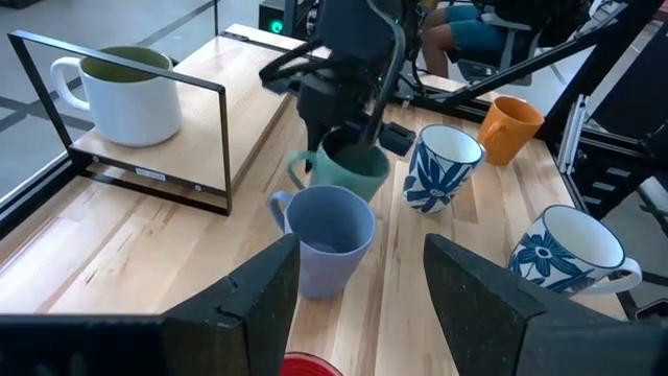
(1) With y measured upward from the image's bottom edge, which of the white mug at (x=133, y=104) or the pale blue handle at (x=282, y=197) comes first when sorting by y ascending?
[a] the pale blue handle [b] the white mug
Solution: [a] the pale blue handle
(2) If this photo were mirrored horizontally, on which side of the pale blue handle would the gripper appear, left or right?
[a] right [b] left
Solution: [b] left
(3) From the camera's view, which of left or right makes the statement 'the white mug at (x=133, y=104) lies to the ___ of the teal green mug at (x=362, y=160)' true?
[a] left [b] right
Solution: [a] left
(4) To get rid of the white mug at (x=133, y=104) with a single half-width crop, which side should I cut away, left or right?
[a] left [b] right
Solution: [a] left
